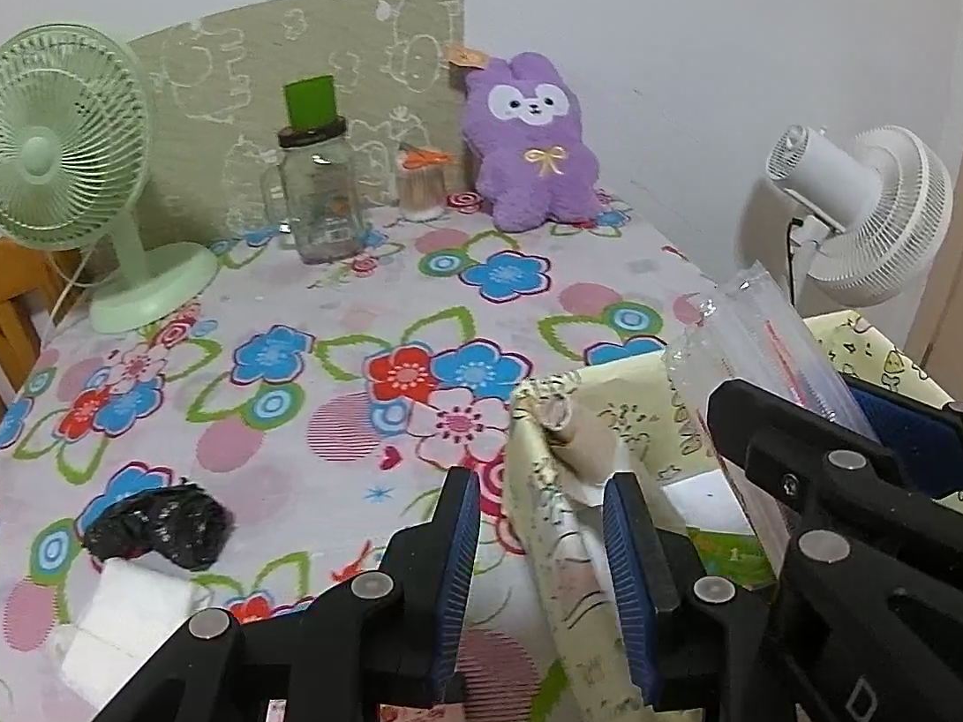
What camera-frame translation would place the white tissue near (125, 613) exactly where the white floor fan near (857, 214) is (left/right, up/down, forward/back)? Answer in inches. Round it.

26 inches right, 12 inches up, 18 inches forward

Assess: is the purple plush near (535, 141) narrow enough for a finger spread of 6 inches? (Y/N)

Y

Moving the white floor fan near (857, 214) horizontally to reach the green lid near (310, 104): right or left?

left

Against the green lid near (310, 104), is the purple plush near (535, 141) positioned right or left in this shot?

right

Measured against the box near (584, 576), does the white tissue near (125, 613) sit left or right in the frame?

left

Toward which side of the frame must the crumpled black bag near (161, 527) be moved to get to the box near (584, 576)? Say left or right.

right

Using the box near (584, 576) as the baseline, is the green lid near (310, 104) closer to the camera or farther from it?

farther

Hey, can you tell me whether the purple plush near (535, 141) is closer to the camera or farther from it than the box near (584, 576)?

farther

